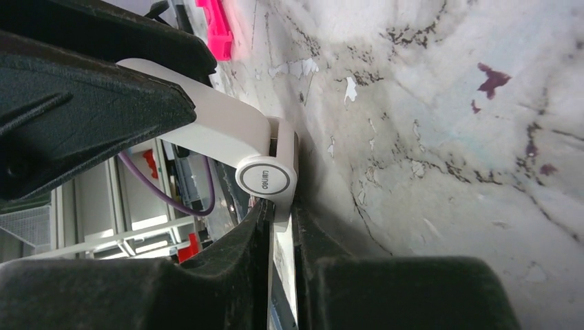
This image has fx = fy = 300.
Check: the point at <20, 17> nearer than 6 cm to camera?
Nope
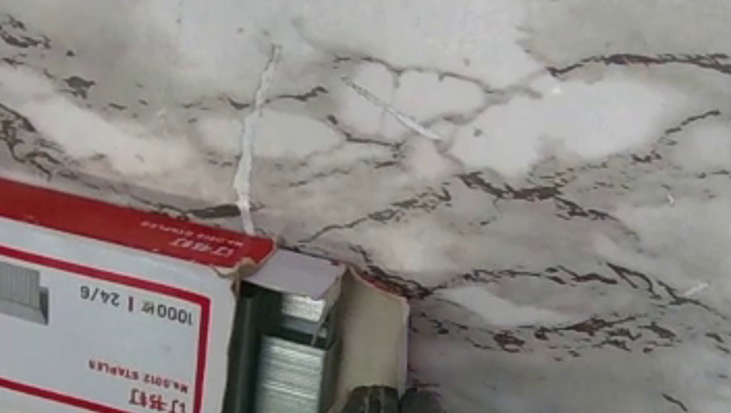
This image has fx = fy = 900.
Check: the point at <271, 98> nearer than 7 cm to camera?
Nope
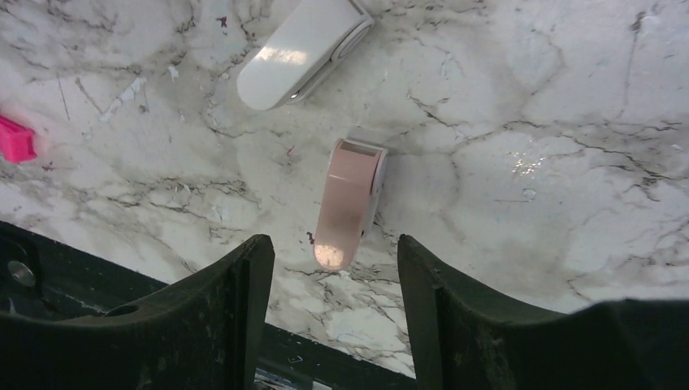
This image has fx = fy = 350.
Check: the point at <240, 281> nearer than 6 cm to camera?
Nope
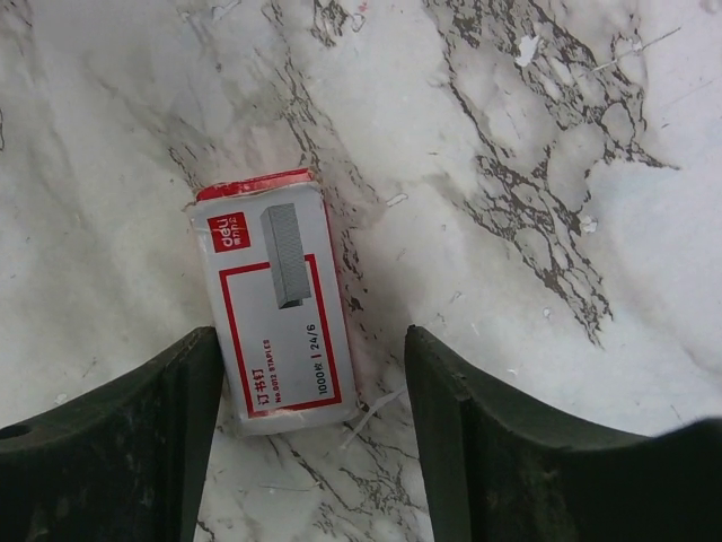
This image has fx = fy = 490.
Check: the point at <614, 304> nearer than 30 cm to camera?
Yep
